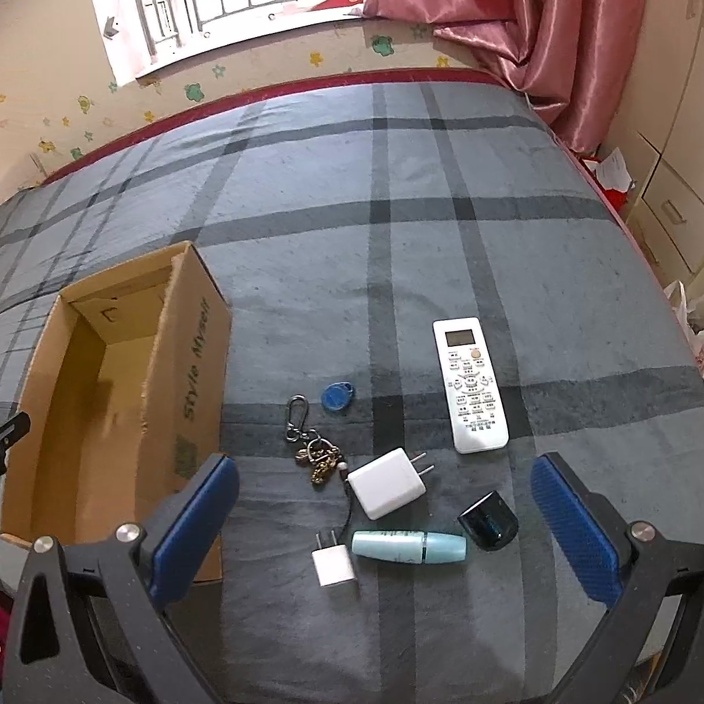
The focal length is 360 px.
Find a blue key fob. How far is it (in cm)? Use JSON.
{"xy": [337, 397], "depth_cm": 32.7}
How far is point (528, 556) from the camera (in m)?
0.239
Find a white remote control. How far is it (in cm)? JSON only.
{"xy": [475, 407], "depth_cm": 30.1}
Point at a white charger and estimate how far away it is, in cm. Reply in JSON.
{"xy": [388, 481], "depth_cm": 26.7}
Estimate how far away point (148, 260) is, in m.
0.297
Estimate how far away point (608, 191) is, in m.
1.075
